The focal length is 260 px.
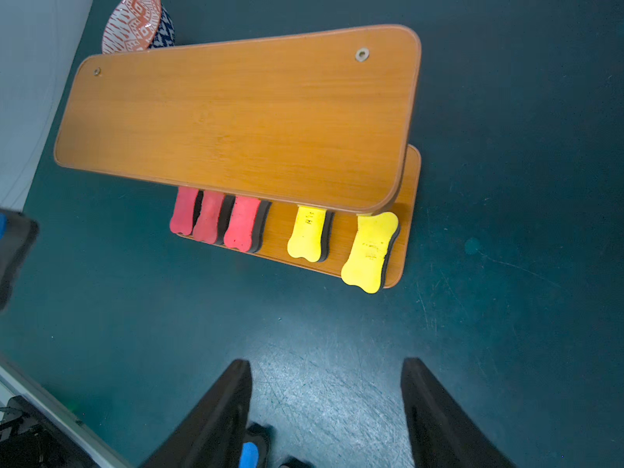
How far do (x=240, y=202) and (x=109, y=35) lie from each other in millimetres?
359

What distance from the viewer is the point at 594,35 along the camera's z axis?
9.03 inches

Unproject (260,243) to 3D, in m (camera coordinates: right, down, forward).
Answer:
(-0.059, 0.010, 0.304)

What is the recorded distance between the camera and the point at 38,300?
1.458ft

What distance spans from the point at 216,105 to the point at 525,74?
282 mm

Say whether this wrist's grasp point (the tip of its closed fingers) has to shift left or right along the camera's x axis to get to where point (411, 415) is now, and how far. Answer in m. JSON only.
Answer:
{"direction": "right", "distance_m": 0.026}

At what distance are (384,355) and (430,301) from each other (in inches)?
2.49

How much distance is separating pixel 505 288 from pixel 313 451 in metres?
0.226

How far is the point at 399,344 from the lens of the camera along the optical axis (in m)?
0.245

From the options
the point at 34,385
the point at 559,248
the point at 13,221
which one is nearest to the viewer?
the point at 13,221

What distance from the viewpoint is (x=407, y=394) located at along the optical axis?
0.090 m

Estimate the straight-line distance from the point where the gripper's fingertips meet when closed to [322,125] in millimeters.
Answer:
117

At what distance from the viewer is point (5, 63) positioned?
465mm

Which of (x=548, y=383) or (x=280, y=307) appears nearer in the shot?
(x=548, y=383)

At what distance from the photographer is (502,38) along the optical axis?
0.256 m

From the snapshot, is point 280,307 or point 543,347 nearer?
point 543,347

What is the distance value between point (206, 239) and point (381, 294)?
0.204 metres

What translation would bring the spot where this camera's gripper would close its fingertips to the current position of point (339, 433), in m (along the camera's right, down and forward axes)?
(0.019, 0.126, 0.156)

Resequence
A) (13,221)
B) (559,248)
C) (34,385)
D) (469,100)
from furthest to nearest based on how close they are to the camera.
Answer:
1. (34,385)
2. (469,100)
3. (559,248)
4. (13,221)

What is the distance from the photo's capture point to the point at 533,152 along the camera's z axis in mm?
231

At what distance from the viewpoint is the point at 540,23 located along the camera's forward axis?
0.809 feet

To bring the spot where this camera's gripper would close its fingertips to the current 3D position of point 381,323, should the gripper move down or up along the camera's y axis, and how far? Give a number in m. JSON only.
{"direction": "down", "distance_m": 0.031}

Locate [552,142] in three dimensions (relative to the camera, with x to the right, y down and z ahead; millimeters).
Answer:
(213, -75, 227)

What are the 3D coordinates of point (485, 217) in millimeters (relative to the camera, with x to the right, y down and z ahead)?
(158, -14, 237)

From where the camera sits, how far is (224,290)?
0.322 metres

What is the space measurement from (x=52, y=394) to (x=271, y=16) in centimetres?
60.4
